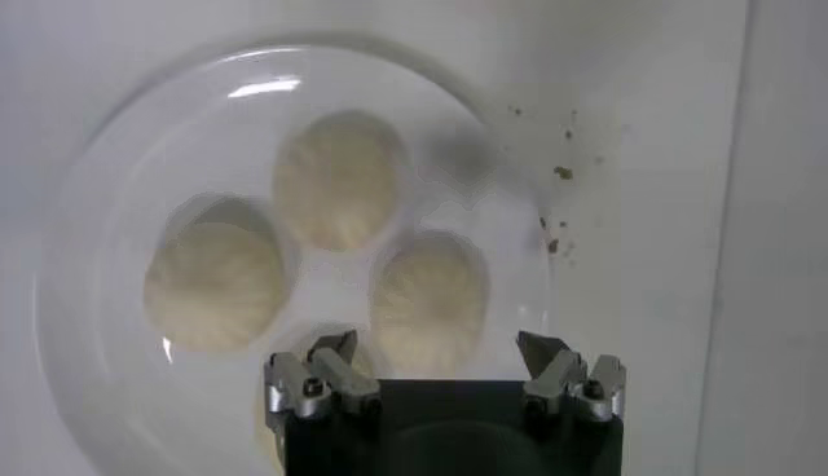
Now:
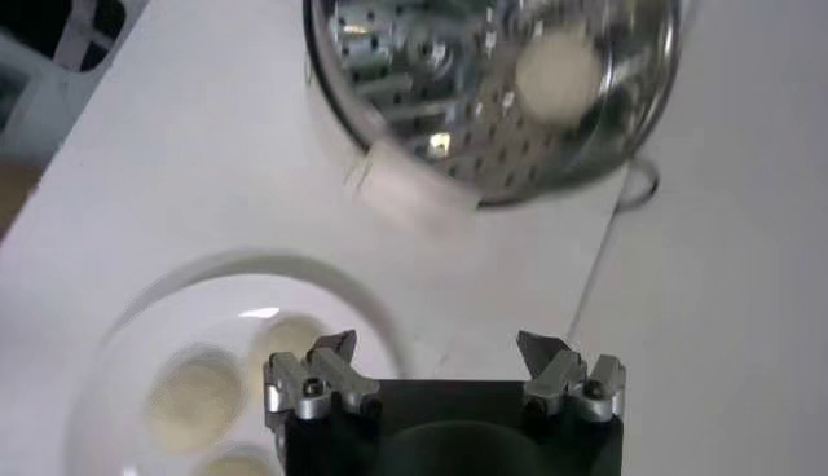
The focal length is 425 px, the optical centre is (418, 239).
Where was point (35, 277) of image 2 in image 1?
out of view
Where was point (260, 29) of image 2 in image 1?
out of view
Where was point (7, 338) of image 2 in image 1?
out of view
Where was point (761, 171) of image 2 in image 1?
out of view
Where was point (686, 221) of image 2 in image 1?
out of view
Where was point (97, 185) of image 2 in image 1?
out of view
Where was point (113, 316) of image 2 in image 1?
[16, 191]
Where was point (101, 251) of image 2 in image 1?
out of view
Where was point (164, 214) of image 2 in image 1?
[43, 19]
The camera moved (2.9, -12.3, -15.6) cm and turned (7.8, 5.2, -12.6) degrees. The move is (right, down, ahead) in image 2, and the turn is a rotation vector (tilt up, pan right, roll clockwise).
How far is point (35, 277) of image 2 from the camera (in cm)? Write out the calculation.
Same point in image 1: out of view, so can't triangulate
Estimated depth: about 38.1 cm
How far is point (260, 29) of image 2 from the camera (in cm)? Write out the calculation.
Same point in image 1: out of view, so can't triangulate
Estimated depth: about 44.3 cm
